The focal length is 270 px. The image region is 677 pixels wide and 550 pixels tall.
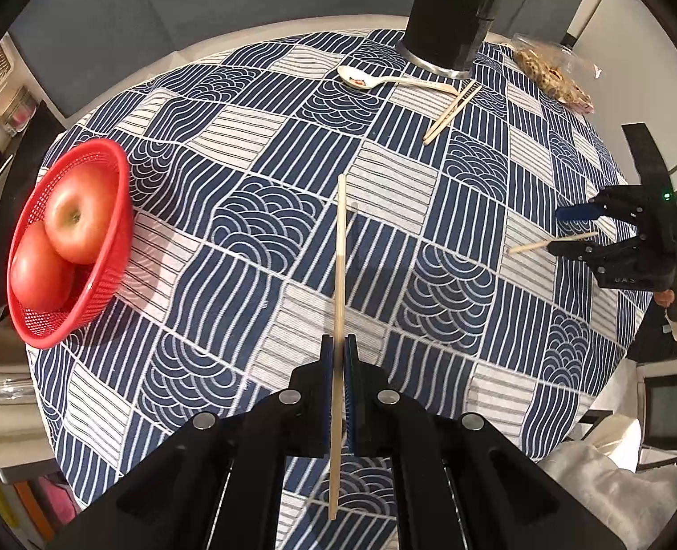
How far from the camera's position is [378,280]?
0.191 meters

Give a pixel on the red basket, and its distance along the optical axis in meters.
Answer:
[110, 271], 0.139 meters

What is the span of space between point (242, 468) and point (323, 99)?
0.960ft

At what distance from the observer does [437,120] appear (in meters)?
0.240

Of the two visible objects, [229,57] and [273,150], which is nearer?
[273,150]

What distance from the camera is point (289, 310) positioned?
179 mm

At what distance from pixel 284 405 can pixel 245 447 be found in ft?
0.067

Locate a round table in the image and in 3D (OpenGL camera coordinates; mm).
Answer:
[257, 49], at (-108, 303, -263)

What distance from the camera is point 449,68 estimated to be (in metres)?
0.265

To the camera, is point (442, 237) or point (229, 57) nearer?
point (442, 237)

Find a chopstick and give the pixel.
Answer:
(340, 271)

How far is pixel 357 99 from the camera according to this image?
9.46 inches

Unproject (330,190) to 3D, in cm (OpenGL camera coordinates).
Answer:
(-0.6, 6.6, -20.7)

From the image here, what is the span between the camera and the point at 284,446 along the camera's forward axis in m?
0.061

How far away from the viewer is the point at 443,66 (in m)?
0.264

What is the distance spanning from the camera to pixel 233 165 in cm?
20.7

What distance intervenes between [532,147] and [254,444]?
0.393 metres

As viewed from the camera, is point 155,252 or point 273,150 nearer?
point 155,252

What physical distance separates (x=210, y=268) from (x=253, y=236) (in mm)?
39

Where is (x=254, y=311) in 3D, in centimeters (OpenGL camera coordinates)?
(-5.6, -2.4, -17.6)
